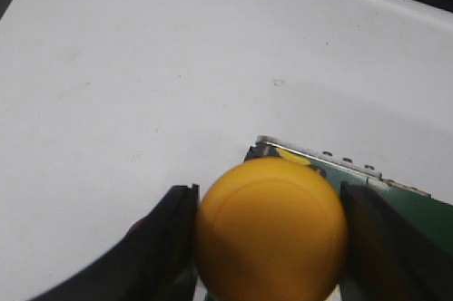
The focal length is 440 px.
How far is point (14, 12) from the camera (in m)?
0.365
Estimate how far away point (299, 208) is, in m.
0.108
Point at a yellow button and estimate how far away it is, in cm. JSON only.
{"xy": [271, 237], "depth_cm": 10.6}
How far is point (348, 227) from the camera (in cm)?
11.4
